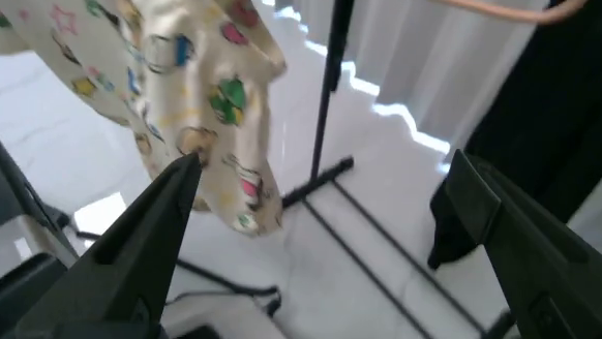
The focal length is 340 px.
Input: Give the depth of the surface at (290, 213) relative to the camera. Answer in mm.
Output: 1169 mm.
Input: How much farther from the viewer is the surface at (299, 110) than the surface at (478, 60)? Answer in mm.
Output: 306 mm.
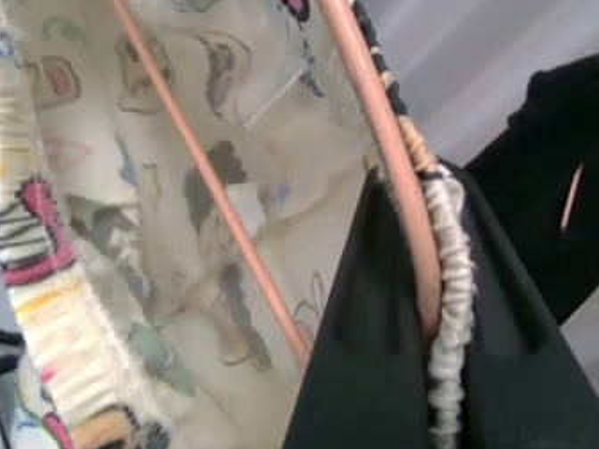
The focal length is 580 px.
Input: Give the depth of the surface at (402, 66) relative to the camera. Answer in mm.
Output: 1459 mm.
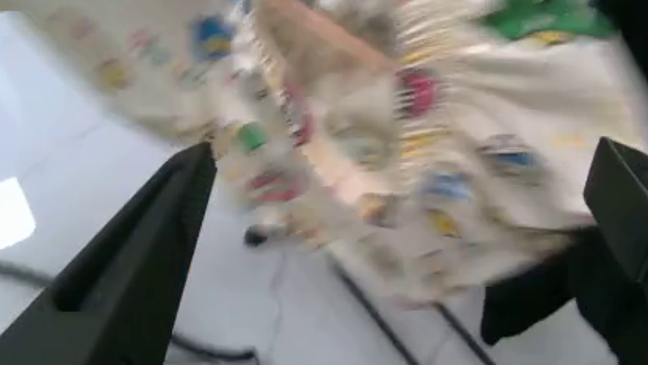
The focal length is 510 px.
Input: Give the depth of the surface at (496, 364) relative to the camera. Answer in mm.
Output: 1134 mm.
